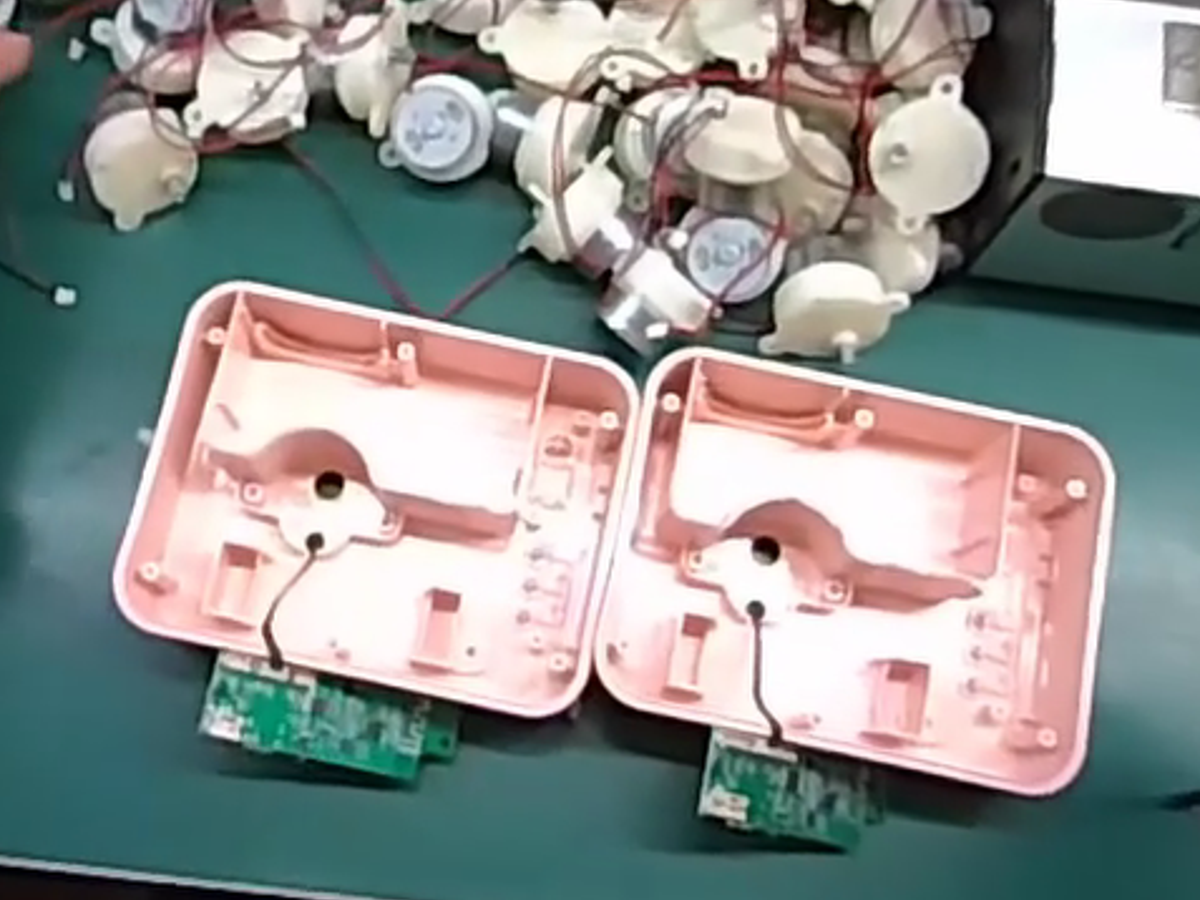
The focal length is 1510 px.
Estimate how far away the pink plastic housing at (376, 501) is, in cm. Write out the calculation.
Edges: (144, 462), (608, 563)
Actual span: about 13.4 cm
Apparent span = sqrt((608 - 144)^2 + (563 - 462)^2) = 475 px
Depth = focal length * actual span / apparent span = 1510 * 13.4 / 475 = 42.6 cm
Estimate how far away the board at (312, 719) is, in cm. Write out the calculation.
Edges: (204, 697), (454, 753)
Actual span: about 6.9 cm
Apparent span = sqrt((454 - 204)^2 + (753 - 697)^2) = 256 px
Depth = focal length * actual span / apparent span = 1510 * 6.9 / 256 = 40.7 cm
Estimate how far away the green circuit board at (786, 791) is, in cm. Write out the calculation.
Edges: (700, 774), (875, 816)
Actual span: about 4.8 cm
Apparent span = sqrt((875 - 700)^2 + (816 - 774)^2) = 180 px
Depth = focal length * actual span / apparent span = 1510 * 4.8 / 180 = 40.3 cm
